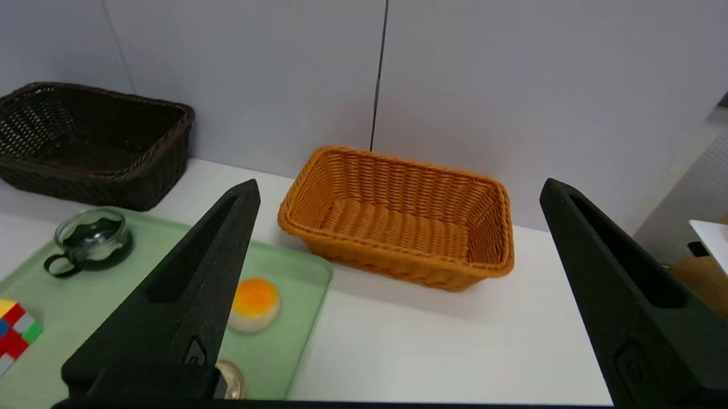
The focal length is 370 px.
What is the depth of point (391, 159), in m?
0.556
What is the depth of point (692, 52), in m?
0.404
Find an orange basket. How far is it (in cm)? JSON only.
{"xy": [405, 219], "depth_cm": 57.7}
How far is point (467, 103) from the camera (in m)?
0.493
